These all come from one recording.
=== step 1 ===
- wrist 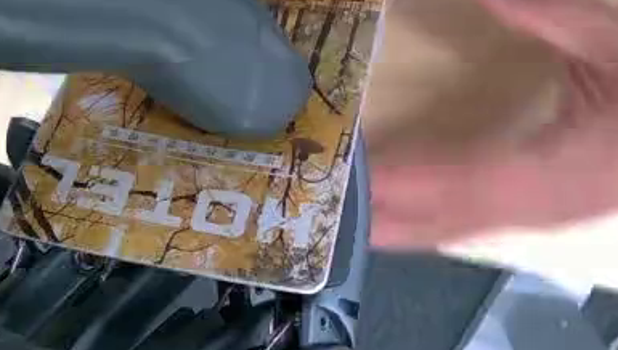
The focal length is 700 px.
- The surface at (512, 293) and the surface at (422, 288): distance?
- around 21.6 centimetres
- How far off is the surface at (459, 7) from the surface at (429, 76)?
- around 2.9 centimetres
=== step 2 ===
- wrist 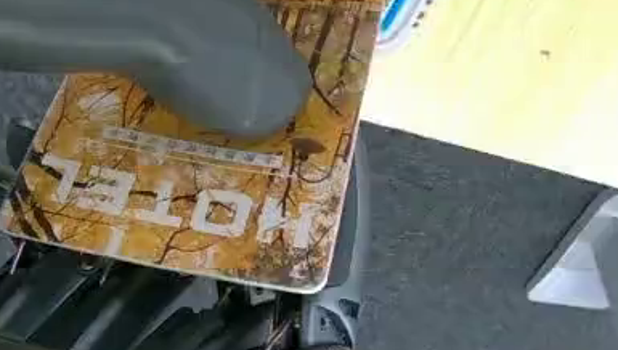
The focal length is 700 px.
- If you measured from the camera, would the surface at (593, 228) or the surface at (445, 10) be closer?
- the surface at (445, 10)
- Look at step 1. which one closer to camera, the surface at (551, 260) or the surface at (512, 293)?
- the surface at (551, 260)
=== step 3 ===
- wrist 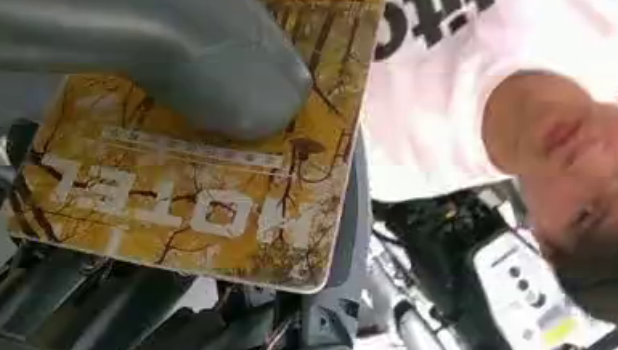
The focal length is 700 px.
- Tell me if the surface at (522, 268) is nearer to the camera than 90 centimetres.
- no
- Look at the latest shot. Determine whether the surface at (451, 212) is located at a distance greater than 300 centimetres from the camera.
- no
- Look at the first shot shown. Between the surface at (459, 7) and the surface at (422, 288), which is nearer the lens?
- the surface at (459, 7)
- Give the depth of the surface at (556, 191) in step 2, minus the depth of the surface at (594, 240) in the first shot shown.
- 102.2 centimetres
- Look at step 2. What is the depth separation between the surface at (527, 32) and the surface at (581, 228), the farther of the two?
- around 118.4 centimetres
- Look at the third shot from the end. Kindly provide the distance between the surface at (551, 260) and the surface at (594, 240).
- around 2.8 centimetres
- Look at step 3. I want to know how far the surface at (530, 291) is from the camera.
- around 179.0 centimetres
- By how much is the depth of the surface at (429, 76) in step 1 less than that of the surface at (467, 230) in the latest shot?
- 163.2 centimetres
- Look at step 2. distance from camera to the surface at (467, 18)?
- around 24.1 centimetres
